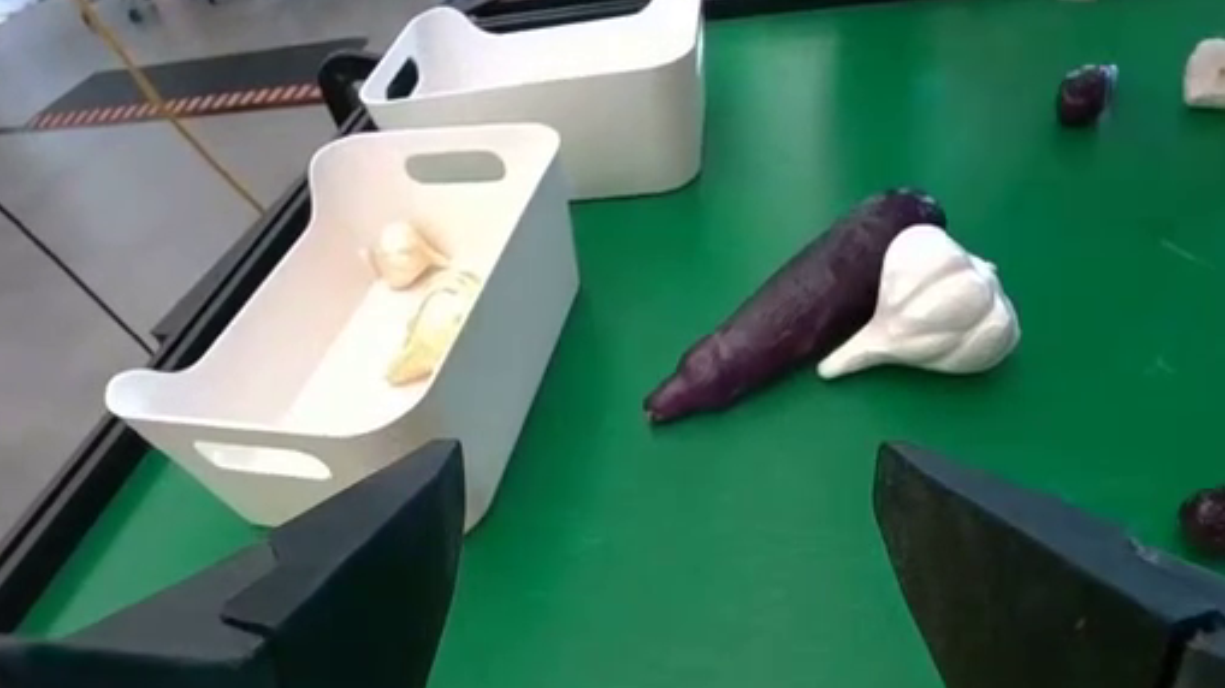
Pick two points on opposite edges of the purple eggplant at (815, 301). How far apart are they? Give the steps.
Real size ~ 15.1 cm
Endpoints: (670, 420), (934, 204)
Apparent size = sqrt((934 - 670)**2 + (420 - 204)**2) = 341 px
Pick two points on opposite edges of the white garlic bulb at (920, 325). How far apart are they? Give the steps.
Real size ~ 5.1 cm
Endpoints: (879, 301), (990, 367)
Apparent size = sqrt((990 - 879)**2 + (367 - 301)**2) = 129 px
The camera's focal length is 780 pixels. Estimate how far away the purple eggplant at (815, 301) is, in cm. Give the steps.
Depth = focal length * real size / apparent size = 780 * 15.1 / 341 = 34.5 cm
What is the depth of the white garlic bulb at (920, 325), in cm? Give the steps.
Depth = focal length * real size / apparent size = 780 * 5.1 / 129 = 30.8 cm
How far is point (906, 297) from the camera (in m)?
0.30
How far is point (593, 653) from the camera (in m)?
0.27
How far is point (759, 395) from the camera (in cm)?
33.9
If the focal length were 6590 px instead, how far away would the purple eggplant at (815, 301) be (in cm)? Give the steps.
Depth = focal length * real size / apparent size = 6590 * 15.1 / 341 = 291.8 cm
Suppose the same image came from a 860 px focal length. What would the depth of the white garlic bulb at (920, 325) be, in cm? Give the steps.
Depth = focal length * real size / apparent size = 860 * 5.1 / 129 = 34.0 cm
